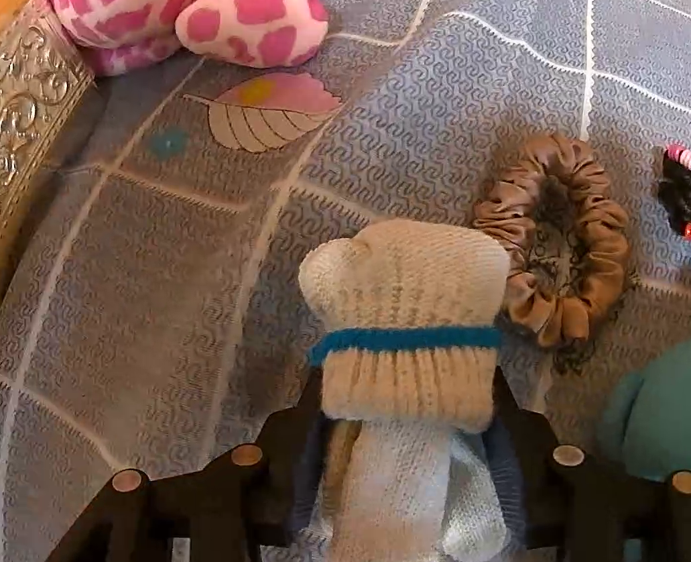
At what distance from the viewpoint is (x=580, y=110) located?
0.151 m

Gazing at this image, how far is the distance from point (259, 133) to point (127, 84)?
0.113 m

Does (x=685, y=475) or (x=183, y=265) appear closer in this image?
(x=685, y=475)

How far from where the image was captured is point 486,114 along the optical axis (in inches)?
6.06

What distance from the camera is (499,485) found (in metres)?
0.081

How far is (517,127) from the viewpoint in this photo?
0.496 ft

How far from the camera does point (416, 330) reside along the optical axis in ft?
0.322

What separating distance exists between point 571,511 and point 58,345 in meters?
0.188

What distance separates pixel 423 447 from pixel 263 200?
0.096 meters

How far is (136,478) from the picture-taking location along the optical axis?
0.075 metres

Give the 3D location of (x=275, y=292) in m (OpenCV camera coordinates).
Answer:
(-0.023, 0.004, 0.131)

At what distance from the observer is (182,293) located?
0.478 ft

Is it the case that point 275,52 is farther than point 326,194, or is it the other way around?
point 275,52

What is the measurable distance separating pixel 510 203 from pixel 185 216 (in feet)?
0.405

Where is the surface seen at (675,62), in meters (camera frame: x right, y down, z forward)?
(0.185, -0.127, 0.154)

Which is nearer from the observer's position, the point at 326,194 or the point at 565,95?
the point at 326,194

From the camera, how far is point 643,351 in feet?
0.375

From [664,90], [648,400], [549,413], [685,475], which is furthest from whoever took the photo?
[664,90]

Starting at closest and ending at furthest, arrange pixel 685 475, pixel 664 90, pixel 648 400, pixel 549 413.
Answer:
1. pixel 685 475
2. pixel 648 400
3. pixel 549 413
4. pixel 664 90

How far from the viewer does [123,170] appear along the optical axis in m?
0.174

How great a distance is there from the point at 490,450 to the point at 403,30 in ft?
0.633

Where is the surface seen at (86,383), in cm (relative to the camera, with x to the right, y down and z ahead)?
(-10.5, 4.1, 13.9)

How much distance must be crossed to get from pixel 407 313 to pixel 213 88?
0.159m
